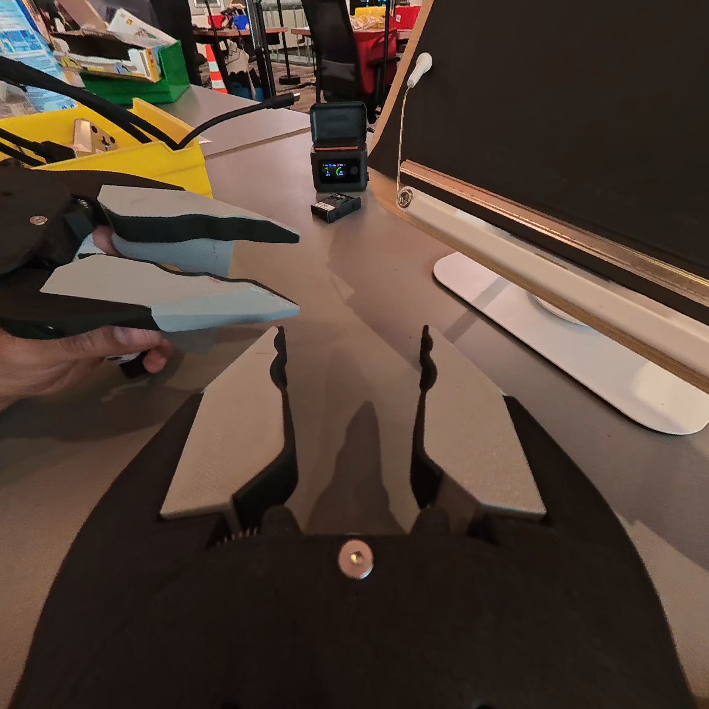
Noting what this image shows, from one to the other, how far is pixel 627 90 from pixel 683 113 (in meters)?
0.026

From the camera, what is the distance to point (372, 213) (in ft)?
1.260

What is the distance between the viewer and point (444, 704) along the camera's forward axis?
36 millimetres

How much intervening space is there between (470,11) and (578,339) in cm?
22.6

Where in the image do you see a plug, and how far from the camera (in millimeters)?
[284,100], 307 millimeters

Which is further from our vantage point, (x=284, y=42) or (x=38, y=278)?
(x=284, y=42)

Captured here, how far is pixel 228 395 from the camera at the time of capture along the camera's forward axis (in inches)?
3.54

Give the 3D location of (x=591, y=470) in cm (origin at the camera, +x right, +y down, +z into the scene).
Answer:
(13.7, 6.7, 17.2)

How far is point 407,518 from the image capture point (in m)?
0.159

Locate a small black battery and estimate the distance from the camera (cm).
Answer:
(335, 206), 37.2 cm

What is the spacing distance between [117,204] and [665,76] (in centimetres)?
25.4

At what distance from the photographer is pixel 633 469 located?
0.172 meters

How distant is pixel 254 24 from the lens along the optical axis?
1.352 meters

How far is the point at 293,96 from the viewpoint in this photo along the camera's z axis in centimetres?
29.2

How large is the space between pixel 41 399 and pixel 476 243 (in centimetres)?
30.9

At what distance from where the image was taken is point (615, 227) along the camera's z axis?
0.137m

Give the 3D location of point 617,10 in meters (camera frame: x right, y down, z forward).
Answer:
(0.117, -0.153, 0.132)

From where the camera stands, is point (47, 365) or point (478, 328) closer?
point (47, 365)

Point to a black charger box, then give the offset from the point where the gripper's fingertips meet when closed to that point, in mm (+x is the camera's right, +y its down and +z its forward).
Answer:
(338, 159), offset (-20, -243, 239)

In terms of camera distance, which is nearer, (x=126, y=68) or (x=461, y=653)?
(x=461, y=653)
